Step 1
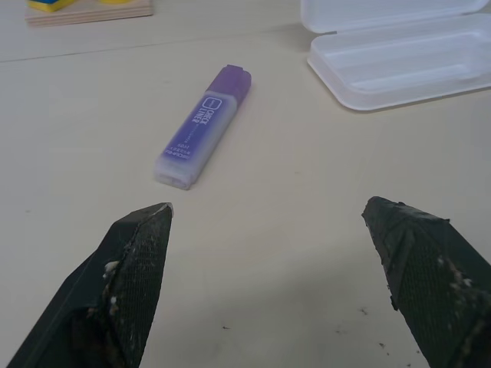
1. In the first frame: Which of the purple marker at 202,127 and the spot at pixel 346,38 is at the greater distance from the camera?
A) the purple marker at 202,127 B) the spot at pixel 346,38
B
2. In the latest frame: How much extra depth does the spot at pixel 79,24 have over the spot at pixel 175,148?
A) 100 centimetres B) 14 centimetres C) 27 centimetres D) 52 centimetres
B
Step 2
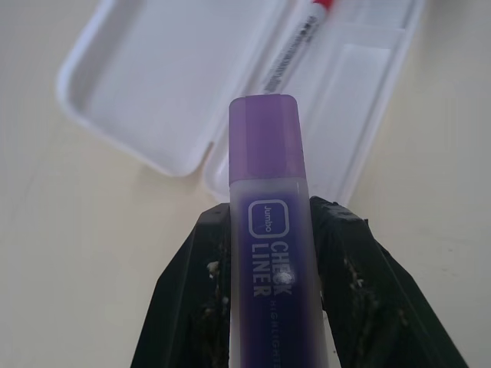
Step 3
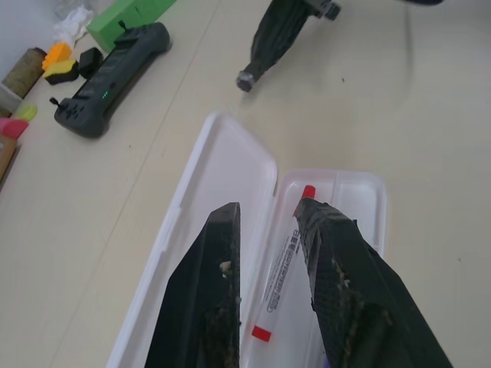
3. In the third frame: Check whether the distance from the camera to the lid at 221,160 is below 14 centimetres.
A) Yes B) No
B
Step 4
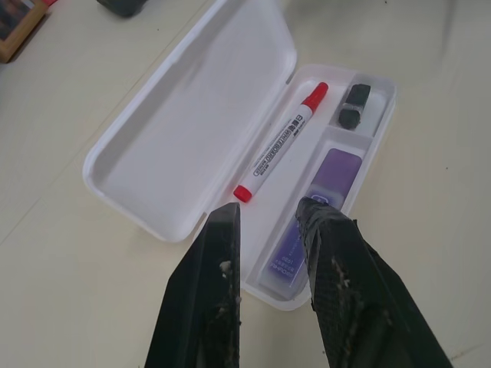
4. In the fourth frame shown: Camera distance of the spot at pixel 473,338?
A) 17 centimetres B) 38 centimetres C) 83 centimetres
A
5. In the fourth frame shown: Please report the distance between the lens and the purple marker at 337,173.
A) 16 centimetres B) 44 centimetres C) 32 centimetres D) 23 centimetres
D
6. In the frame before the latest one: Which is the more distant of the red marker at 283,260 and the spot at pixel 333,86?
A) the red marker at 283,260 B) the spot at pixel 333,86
B
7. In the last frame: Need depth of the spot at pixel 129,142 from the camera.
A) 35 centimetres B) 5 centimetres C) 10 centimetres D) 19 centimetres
D
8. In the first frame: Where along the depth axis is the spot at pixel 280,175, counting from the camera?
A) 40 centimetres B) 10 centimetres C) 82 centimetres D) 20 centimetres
D
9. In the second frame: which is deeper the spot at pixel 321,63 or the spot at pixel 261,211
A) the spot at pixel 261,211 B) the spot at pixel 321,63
B
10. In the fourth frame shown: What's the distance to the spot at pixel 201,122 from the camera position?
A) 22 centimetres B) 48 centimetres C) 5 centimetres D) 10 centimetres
A
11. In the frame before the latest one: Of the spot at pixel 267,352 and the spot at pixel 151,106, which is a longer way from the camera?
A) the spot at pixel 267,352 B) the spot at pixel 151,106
B
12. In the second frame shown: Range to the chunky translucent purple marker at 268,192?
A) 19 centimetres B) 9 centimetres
B
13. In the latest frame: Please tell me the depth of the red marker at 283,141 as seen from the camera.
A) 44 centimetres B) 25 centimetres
B
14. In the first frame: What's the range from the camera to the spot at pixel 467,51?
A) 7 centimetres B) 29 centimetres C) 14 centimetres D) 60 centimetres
B
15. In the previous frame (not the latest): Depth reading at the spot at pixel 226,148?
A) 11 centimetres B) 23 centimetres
B
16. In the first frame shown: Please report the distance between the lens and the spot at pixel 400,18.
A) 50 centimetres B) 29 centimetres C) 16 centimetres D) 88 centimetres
B
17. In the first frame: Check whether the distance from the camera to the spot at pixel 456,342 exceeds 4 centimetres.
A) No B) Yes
B
